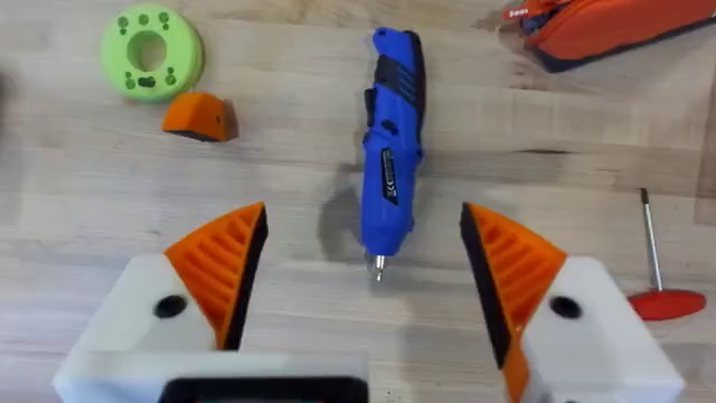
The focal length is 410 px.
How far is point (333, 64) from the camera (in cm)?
39.4
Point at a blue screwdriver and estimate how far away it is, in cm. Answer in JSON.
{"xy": [396, 93], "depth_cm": 35.7}
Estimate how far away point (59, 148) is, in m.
0.400
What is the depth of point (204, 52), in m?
0.394
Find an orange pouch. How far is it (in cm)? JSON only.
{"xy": [595, 28], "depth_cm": 32.2}
